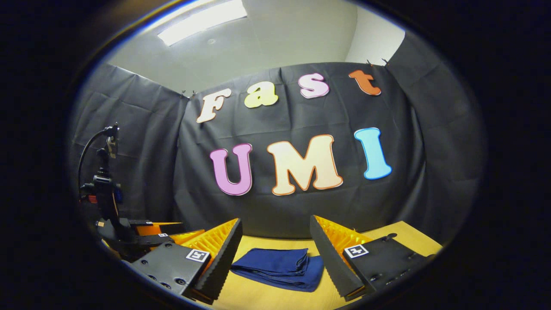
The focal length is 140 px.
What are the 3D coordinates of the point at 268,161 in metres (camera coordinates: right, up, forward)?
(-0.035, -0.018, 0.715)

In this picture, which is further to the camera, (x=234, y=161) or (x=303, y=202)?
(x=234, y=161)

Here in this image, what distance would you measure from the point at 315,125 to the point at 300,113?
121mm

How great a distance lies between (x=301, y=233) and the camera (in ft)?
2.11

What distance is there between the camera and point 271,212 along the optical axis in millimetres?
683

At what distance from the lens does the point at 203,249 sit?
2.77 inches

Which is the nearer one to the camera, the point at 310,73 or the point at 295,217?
the point at 295,217

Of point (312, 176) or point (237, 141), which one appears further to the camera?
point (237, 141)

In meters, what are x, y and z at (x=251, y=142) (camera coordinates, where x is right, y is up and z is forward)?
(-0.134, 0.101, 0.758)

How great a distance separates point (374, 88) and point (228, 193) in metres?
1.26

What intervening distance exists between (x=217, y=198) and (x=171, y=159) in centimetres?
48.9

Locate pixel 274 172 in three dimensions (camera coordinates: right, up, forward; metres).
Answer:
(-0.006, -0.083, 0.699)

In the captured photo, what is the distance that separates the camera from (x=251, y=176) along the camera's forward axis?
0.72m

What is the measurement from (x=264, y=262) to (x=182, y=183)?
794 millimetres

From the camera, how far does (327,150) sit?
25.94 inches

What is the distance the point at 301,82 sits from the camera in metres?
0.79

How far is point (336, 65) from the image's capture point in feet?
2.50

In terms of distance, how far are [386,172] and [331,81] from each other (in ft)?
2.40

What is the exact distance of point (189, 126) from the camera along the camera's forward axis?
0.88m

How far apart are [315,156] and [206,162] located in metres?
0.66

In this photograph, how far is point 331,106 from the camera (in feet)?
2.32
